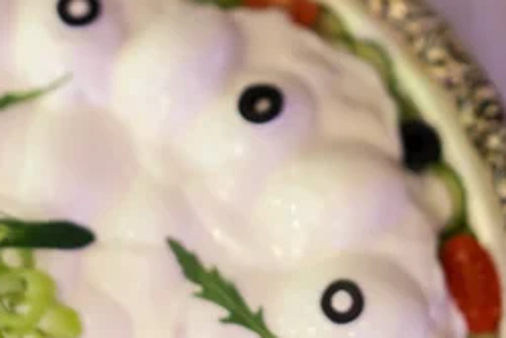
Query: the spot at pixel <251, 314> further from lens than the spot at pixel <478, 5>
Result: no
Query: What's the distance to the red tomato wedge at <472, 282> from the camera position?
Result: The camera is 75.4 centimeters from the red tomato wedge at <472, 282>.
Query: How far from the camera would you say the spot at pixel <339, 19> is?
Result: It's about 82.3 centimeters away.
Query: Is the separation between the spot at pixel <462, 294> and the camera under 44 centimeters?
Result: no
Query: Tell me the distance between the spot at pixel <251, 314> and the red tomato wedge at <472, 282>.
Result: Approximately 9.3 centimeters.
